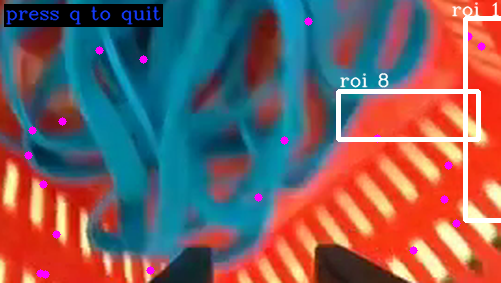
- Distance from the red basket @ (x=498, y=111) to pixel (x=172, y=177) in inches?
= 3.2
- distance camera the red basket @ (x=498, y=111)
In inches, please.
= 5.8
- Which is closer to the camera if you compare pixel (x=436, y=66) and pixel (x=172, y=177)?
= pixel (x=172, y=177)
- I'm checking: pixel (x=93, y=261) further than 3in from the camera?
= Yes
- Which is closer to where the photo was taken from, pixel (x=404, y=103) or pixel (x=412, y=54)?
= pixel (x=412, y=54)
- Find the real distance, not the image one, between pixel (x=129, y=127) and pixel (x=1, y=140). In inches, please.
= 1.2
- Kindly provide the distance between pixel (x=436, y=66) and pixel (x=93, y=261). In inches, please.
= 3.7
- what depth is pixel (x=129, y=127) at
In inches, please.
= 4.5
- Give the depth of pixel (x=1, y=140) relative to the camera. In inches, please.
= 4.9
